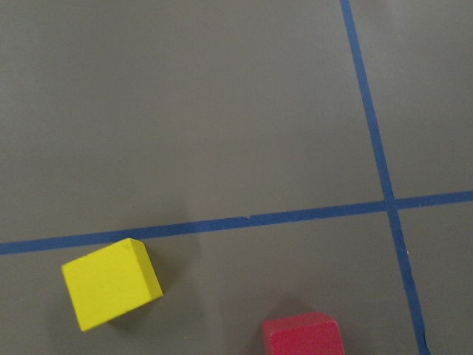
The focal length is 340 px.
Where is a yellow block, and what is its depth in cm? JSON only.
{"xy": [111, 281], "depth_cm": 24.3}
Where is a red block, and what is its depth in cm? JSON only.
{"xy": [311, 333], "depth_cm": 24.3}
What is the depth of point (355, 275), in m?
0.301
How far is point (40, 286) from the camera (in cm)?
28.7
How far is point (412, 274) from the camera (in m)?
0.304
